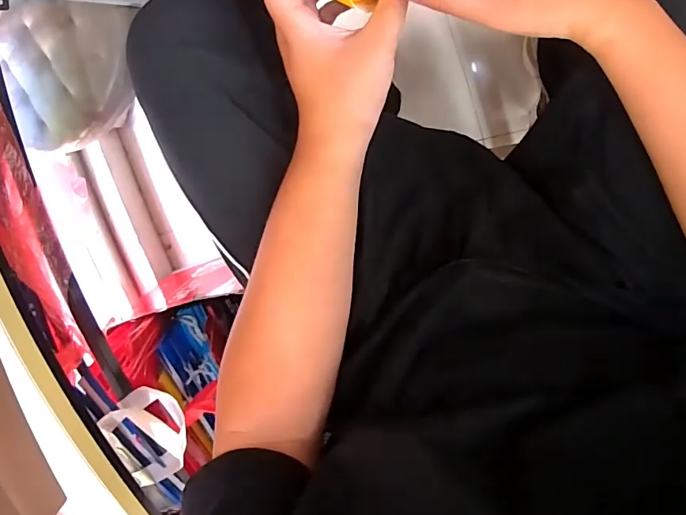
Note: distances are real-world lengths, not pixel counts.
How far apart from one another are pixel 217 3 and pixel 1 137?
267 mm

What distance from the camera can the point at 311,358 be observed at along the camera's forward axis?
33.8cm

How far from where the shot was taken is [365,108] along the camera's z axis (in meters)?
0.32

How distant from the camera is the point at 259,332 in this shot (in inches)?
13.41

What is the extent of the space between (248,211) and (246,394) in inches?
5.48

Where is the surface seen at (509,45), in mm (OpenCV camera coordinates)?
(296, -394, 793)

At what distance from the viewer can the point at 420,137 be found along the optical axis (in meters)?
0.41

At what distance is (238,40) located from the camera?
35.5 cm

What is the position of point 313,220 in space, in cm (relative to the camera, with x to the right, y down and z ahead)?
(-2.0, -2.5, 32.9)

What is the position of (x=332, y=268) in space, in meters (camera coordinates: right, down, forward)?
(-0.007, 0.008, 0.341)

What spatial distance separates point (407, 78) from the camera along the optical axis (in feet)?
2.87

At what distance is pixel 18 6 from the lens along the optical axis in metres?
0.57

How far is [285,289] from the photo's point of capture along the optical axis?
335 millimetres

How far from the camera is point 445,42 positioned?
847 mm
